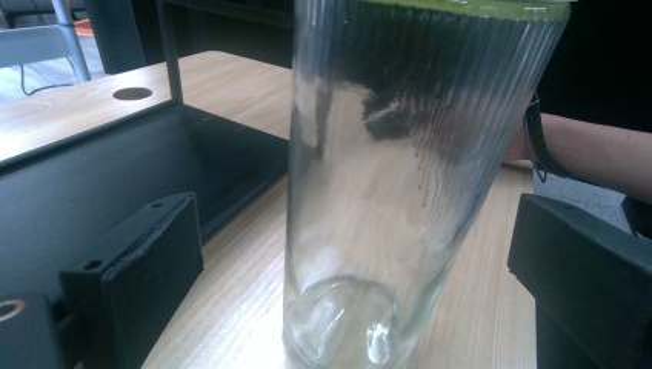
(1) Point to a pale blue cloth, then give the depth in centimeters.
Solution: I can't spot any pale blue cloth.
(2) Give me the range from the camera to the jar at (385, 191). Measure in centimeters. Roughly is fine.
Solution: 10 cm
